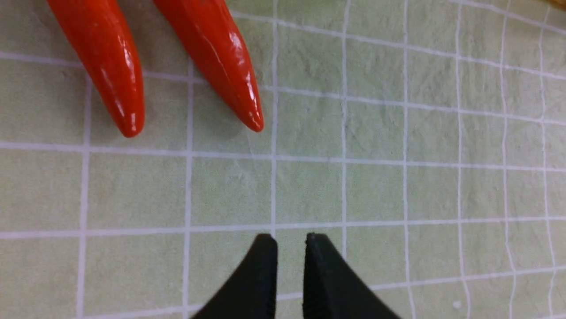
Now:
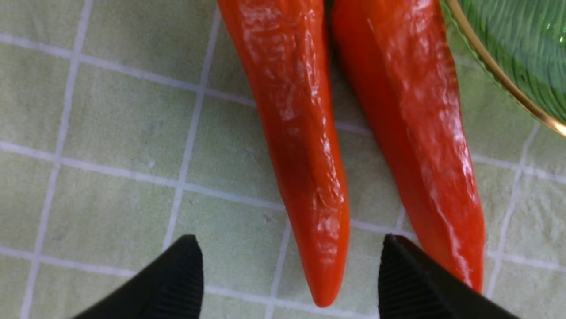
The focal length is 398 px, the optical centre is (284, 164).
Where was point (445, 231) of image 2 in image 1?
[216, 54]
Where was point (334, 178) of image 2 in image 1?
[109, 12]
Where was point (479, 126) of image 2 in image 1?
out of view
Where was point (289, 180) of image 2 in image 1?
[68, 17]
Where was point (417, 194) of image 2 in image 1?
[188, 29]
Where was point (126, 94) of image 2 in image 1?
out of view
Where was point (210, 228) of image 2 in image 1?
[9, 89]
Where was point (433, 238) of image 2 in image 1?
[212, 66]
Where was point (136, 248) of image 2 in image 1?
out of view
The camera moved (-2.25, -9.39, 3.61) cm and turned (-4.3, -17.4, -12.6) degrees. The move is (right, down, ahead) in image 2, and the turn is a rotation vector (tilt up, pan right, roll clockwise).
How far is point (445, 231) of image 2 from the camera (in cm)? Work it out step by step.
Same point in image 1: (216, 54)
Lens distortion: small
Without the rotation = (216, 54) rotated by (4.3, 17.4, 12.6) degrees = (367, 22)
Parallax in y = 22 − 231 = -209 px
Pixels from centre = 22 − 164 = -142 px
Depth = (focal length × move down − pixels from centre × move ahead) / parallax = (398 × (-9.39) − (-142) × 3.61) / (-209) = (-3737.22 − (-512.62)) / (-209) = -3224.6 / (-209) = 15.4 cm
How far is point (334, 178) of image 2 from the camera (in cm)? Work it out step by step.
Same point in image 1: (109, 12)
Lens distortion: small
Without the rotation = (109, 12) rotated by (4.3, 17.4, 12.6) degrees = (274, -32)
Parallax in y = -32 − 178 = -210 px
Pixels from centre = -32 − 164 = -196 px
Depth = (focal length × move down − pixels from centre × move ahead) / parallax = (398 × (-9.39) − (-196) × 3.61) / (-210) = (-3737.22 − (-707.56)) / (-210) = -3029.66 / (-210) = 14.4 cm
